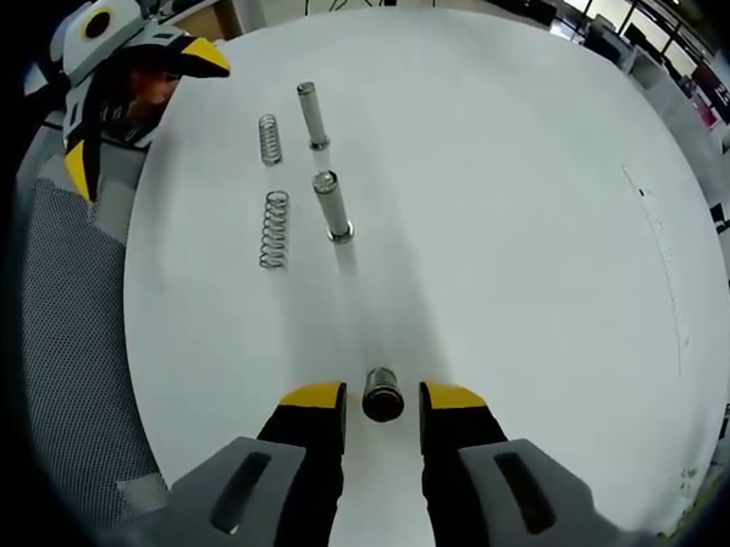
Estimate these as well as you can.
Question: Tell me the distance from the camera to pixel (x=402, y=480). Measure in centimeters. Round it. Spell it out.
Answer: twelve centimetres

Question: Compute the norm of the vector from pixel (x=476, y=475) to pixel (x=497, y=125). Measure in centimeters. Round it. Spell it out.
Answer: twenty-six centimetres

Question: What's the depth to pixel (x=390, y=298) in centimeters? Round it. Spell it out.
Answer: fifteen centimetres

Question: How much distance separates the camera from pixel (x=151, y=286) in centimeters? Round it. Spell it out.
Answer: sixteen centimetres

Question: How far is pixel (x=497, y=125) from where the picture was taken in centimeters? Round it. Spell it out.
Answer: nineteen centimetres

Question: How far back from the lens is pixel (x=404, y=117) in centimeters? Round it. Spell it out.
Answer: nineteen centimetres

Question: How far from pixel (x=404, y=117) is pixel (x=452, y=397) in centimeters? Round it. Spell it out.
Answer: twenty-one centimetres

